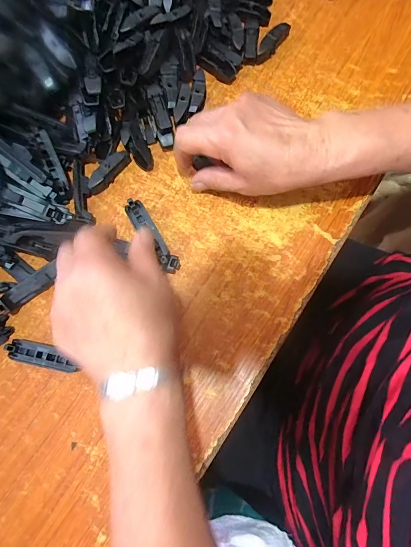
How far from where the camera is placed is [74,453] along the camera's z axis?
11.41 inches

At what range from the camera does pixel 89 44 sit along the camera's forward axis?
1.118ft

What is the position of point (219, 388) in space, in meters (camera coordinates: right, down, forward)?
(0.013, 0.101, 0.297)

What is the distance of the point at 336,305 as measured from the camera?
400 mm

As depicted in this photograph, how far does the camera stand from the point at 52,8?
12.81 inches

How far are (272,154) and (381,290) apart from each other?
20.7 centimetres

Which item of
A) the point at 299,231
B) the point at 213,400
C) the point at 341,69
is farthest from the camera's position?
the point at 341,69

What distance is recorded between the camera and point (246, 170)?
0.275 metres

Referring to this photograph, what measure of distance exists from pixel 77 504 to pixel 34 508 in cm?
3.5

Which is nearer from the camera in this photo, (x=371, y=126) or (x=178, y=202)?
(x=371, y=126)

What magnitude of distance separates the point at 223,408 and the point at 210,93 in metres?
0.323

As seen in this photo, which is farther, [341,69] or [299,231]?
[341,69]

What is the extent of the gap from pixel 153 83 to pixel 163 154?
77mm

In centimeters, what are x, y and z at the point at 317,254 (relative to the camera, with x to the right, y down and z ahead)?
(10.8, -1.8, 32.2)

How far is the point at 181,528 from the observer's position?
0.185 meters

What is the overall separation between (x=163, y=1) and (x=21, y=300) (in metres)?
0.341

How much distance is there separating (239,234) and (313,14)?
27.8cm

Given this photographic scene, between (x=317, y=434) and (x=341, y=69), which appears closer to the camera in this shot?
(x=317, y=434)

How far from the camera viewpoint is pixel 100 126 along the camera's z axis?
330 millimetres

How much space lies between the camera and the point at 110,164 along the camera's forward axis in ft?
1.093

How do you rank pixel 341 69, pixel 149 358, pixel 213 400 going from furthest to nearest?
pixel 341 69, pixel 213 400, pixel 149 358

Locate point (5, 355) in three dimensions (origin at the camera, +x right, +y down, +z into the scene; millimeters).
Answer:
(-184, 76, 309)

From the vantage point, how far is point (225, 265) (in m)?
0.324
